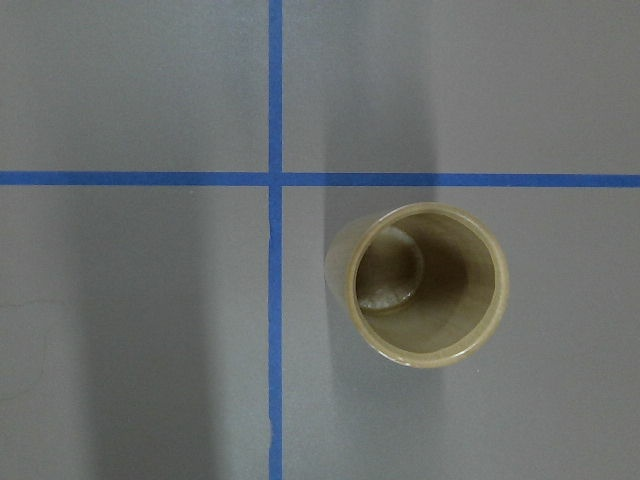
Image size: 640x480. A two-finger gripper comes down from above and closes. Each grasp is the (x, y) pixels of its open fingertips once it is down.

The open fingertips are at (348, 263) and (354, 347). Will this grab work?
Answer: No

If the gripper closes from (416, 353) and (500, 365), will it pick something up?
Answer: No

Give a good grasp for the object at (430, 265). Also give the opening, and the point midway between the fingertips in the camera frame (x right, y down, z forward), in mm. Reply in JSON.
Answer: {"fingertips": [[376, 358], [384, 195]], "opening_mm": 90, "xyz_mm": [32, 21, 253]}

